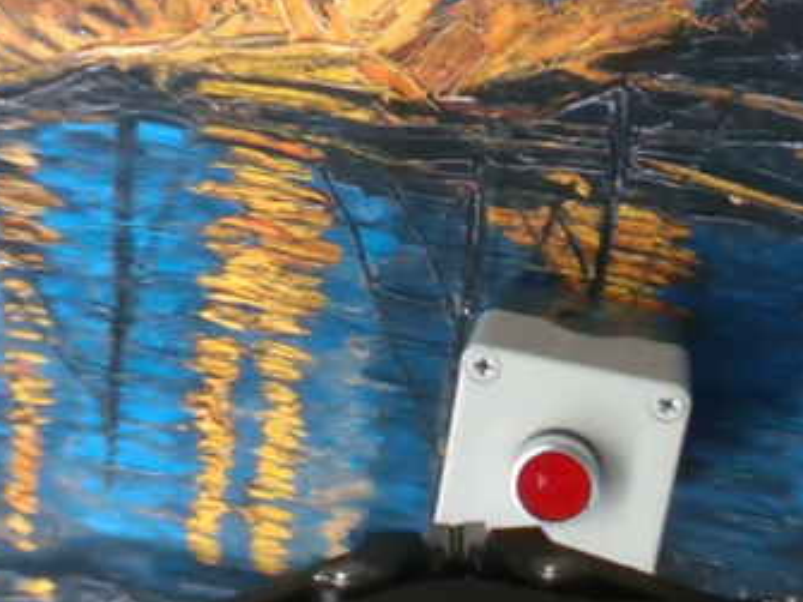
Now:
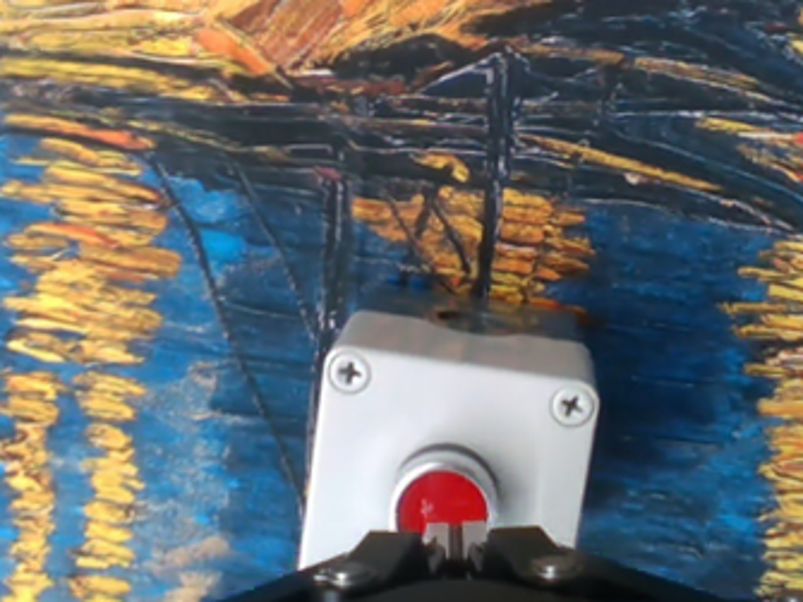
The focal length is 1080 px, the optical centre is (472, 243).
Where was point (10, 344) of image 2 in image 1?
[203, 313]
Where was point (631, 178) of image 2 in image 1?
[734, 199]
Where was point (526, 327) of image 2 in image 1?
[634, 327]
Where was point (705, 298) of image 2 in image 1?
[797, 307]
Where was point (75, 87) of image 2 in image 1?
[260, 105]
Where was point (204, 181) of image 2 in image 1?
[365, 187]
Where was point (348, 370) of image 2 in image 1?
[482, 364]
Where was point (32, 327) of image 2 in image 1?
[220, 301]
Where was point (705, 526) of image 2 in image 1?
[786, 502]
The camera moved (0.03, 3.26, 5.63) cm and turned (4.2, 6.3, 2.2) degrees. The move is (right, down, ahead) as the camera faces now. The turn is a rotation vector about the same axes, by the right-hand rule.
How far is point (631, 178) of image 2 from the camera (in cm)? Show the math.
In image 1: (734, 199)
Lens distortion: small
Corrected for the turn = (734, 199) rotated by (-4.2, -6.3, -2.2) degrees = (611, 271)
Parallax in y = 271 - 178 = 93 px
Pixels from centre = 271 - 243 = 28 px
Depth = (focal length · move down - pixels from centre · move ahead) / parallax = (1080 · 3.26 - 28 · 5.63) / 93 = (3520.8 - 157.64) / 93 = 3363.16 / 93 = 36.2 cm
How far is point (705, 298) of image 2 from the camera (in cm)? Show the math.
In image 1: (797, 307)
Lens distortion: small
Corrected for the turn = (797, 307) rotated by (-4.2, -6.3, -2.2) degrees = (676, 374)
Parallax in y = 374 - 298 = 76 px
Pixels from centre = 374 - 243 = 131 px
Depth = (focal length · move down - pixels from centre · move ahead) / parallax = (1080 · 3.26 - 131 · 5.63) / 76 = (3520.8 - 737.53) / 76 = 2783.27 / 76 = 36.6 cm
